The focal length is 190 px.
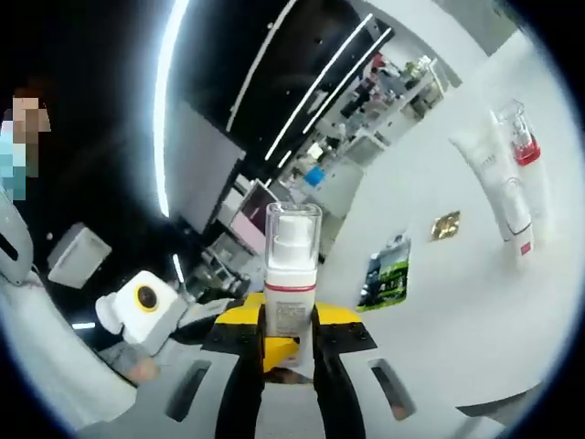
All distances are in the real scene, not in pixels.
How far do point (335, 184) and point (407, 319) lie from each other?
2765 mm

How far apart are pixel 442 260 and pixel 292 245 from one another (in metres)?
0.30

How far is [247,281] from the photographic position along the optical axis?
30.67 inches

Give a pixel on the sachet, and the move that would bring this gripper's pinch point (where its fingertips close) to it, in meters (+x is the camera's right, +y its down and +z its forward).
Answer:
(384, 270), offset (0.190, 0.050, 0.240)

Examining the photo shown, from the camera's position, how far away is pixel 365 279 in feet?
1.34

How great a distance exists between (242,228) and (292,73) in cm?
379.0

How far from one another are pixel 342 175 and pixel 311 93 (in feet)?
9.72

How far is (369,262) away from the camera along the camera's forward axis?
0.43 metres

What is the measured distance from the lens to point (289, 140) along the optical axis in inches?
208.58

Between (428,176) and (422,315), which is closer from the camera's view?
(422,315)

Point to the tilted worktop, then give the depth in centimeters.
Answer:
(439, 311), 18.8 centimeters

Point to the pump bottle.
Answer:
(292, 279)

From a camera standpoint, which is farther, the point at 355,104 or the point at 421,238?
the point at 355,104

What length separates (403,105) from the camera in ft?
5.58

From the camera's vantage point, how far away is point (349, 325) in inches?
3.17

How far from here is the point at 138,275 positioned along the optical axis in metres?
0.14

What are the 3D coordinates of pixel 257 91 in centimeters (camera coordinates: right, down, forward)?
(-60.2, -243.4, 302.0)

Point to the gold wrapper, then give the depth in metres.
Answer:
(446, 225), 0.280 metres

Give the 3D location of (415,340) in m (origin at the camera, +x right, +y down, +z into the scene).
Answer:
(0.174, 0.166, 0.187)

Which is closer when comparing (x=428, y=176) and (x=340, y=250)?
(x=428, y=176)

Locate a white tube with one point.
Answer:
(494,183)

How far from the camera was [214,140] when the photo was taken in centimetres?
54.6

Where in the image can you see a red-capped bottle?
(526, 169)
